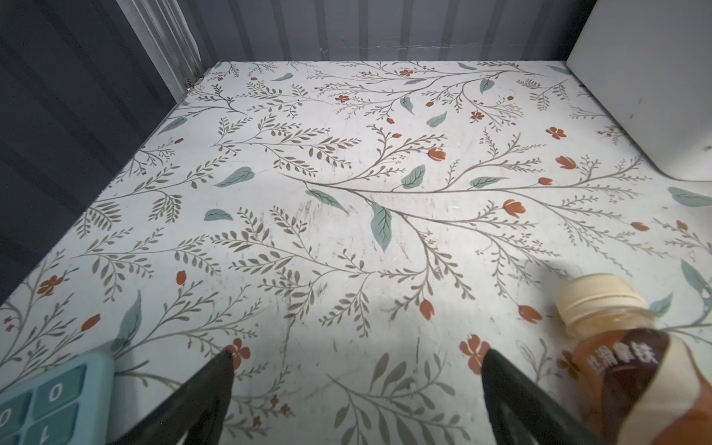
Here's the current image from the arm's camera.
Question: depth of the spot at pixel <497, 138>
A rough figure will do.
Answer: 23 cm

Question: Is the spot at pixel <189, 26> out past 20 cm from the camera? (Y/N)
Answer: Y

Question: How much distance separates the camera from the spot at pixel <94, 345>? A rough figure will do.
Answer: 14 cm

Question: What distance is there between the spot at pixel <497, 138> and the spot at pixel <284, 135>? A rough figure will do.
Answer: 20 cm

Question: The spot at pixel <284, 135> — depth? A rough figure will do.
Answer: 24 cm

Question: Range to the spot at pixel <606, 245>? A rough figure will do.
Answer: 16 cm

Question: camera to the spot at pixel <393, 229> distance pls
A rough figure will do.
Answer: 18 cm

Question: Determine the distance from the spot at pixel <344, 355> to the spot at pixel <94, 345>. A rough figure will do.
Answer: 14 cm

